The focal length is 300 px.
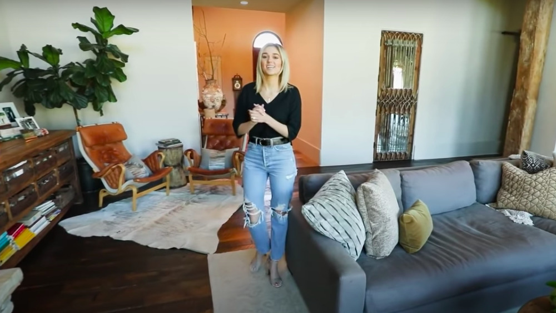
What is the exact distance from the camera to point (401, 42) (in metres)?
4.96

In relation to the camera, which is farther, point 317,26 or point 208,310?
point 317,26

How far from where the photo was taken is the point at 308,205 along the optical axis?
63.5 inches

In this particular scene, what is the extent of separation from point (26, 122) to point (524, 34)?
6263 millimetres

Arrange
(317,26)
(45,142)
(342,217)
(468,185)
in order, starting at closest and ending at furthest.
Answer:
(342,217) < (468,185) < (45,142) < (317,26)

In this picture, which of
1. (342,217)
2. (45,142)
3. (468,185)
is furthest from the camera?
(45,142)

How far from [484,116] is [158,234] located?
5886 millimetres

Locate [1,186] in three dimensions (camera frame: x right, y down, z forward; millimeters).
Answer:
(-1899, 206, 2057)

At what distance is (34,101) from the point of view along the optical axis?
130 inches

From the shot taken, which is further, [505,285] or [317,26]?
[317,26]

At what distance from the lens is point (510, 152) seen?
15.2 ft

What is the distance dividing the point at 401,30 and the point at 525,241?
13.4 feet

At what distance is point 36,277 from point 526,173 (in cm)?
368

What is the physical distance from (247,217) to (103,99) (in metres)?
2.71

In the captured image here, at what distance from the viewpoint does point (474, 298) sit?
160 cm

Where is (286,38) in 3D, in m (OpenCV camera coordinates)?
(0.18, -2.60, 6.61)

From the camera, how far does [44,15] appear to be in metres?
3.69

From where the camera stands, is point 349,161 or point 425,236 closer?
point 425,236

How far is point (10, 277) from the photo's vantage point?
1.35 meters

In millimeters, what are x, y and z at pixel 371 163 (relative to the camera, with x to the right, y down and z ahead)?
(1643, 118, 5285)

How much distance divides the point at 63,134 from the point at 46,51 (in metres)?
0.94

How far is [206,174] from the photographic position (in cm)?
366

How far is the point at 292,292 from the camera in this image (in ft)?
6.47
